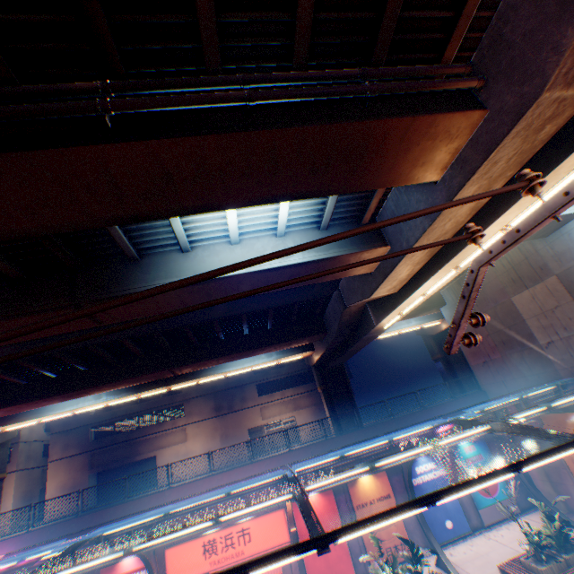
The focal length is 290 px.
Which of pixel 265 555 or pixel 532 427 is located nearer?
pixel 265 555

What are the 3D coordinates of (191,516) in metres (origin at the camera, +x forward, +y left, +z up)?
(16.42, 5.47, -13.11)

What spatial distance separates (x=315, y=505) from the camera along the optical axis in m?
17.1

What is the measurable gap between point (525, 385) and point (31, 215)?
973 inches

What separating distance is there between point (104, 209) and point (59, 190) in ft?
2.70

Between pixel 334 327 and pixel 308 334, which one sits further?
pixel 308 334

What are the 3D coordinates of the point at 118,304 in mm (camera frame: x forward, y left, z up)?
(1244, 729, -76)

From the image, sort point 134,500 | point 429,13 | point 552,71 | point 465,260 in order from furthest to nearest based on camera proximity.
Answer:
point 134,500 > point 465,260 > point 429,13 > point 552,71

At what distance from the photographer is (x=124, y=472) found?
3553 cm

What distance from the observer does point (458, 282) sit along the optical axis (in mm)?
21578

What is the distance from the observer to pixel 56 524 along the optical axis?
622 inches

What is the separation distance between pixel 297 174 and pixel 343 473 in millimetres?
8950

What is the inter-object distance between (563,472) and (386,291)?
15.8 metres

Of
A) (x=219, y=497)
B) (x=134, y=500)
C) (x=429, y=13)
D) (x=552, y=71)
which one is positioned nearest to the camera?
(x=552, y=71)

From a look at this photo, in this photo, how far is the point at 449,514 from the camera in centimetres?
1747

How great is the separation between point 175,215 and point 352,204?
674 cm

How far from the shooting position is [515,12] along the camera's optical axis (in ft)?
18.3

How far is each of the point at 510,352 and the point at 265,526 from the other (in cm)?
1839

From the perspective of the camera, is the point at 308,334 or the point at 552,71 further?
the point at 308,334

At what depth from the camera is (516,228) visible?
76.8 inches

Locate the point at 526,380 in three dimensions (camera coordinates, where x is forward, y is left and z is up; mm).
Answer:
(17797, -14877, -5812)

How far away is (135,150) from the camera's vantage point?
5.25m

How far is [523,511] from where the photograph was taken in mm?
17922
